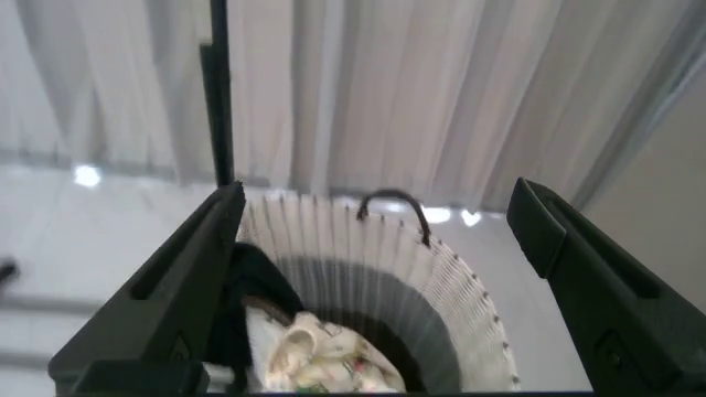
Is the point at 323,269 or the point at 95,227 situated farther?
the point at 95,227

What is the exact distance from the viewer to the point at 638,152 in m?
1.071

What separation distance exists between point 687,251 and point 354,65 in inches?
42.38

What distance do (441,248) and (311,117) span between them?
33.79 inches

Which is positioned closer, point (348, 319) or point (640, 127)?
point (348, 319)

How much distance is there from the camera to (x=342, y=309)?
857 mm

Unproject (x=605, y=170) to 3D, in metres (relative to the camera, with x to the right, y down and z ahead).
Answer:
(1.031, -0.118, 1.428)

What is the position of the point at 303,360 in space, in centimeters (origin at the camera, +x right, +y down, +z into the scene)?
(-4.9, 17.2, 38.2)

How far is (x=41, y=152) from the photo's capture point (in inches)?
55.73

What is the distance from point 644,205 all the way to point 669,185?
80 millimetres

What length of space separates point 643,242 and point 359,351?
1016mm

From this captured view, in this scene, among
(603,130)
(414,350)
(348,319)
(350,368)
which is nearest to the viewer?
(350,368)

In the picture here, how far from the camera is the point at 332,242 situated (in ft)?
2.474

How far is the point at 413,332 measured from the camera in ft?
2.471

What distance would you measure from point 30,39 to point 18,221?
0.607 metres

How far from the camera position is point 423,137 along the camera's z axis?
1.406 meters

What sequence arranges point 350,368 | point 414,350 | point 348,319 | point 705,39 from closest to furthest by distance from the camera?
point 350,368, point 414,350, point 348,319, point 705,39

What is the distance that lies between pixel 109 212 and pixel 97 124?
1.273 feet

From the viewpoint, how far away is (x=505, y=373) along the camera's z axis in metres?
0.475

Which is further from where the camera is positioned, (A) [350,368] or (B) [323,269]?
(B) [323,269]

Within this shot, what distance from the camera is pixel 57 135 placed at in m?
1.380

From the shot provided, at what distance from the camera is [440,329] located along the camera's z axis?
0.671 meters

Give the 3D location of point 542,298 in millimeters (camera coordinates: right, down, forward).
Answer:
(669, 344, 1235)
